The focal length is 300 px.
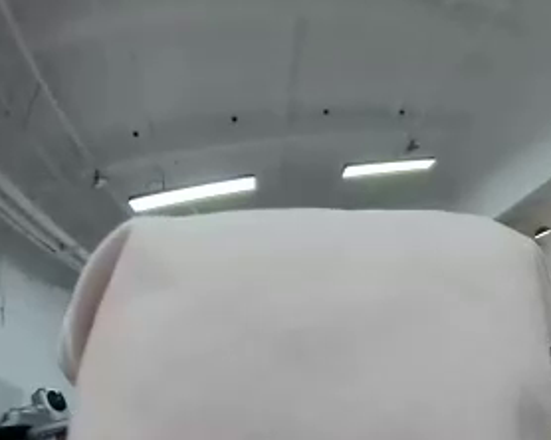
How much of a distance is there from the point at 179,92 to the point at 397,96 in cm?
232.0

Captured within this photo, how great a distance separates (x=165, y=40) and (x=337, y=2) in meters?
1.40

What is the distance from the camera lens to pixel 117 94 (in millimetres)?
2674

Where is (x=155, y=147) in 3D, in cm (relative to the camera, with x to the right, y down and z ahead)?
(-129.9, -78.4, 332.7)

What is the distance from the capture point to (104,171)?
3.40 m

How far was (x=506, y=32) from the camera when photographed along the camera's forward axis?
7.880 ft

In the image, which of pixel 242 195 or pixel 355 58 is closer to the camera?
pixel 355 58

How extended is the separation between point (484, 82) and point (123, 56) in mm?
3850

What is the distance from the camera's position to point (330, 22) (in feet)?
7.93

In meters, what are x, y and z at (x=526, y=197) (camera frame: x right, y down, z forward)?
(3.033, -0.410, 2.880)

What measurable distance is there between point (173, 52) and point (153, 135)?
958 mm

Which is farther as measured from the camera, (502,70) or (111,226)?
(111,226)

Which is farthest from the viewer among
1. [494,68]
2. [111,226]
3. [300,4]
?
[111,226]

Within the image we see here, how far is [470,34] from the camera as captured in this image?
98.30 inches

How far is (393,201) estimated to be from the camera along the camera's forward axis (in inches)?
175.80

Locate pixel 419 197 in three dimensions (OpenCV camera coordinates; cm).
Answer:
(245.9, -46.3, 483.0)

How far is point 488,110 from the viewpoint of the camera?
3233 millimetres

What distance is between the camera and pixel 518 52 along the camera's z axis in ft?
8.59

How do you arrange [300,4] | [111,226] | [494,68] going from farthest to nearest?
[111,226]
[494,68]
[300,4]

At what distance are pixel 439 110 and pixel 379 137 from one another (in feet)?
2.90

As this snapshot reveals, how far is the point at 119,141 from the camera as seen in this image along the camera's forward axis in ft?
10.26

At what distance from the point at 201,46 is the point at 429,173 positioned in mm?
3854
